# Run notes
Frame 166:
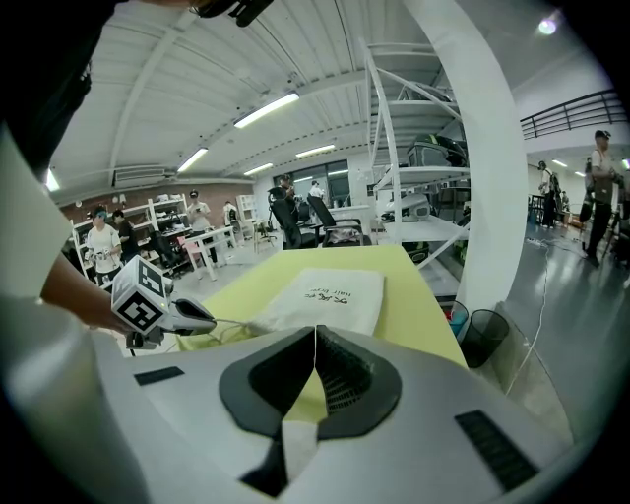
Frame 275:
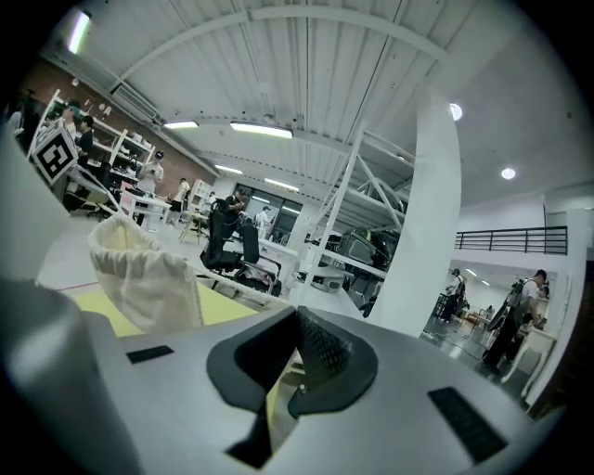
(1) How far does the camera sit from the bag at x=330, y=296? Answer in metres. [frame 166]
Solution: 0.33
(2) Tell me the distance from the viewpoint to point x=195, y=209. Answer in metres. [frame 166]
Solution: 2.32
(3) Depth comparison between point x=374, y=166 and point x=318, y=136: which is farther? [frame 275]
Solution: point x=318, y=136
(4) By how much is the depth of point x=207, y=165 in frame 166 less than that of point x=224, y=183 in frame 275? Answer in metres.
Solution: 1.06
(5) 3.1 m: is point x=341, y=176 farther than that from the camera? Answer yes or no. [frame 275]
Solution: No.
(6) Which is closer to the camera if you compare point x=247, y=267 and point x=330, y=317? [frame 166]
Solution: point x=330, y=317
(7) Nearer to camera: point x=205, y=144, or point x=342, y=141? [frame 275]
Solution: point x=342, y=141
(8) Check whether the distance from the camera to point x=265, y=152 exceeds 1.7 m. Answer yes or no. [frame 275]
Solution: Yes.
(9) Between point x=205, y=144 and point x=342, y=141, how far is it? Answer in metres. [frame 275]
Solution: 4.29
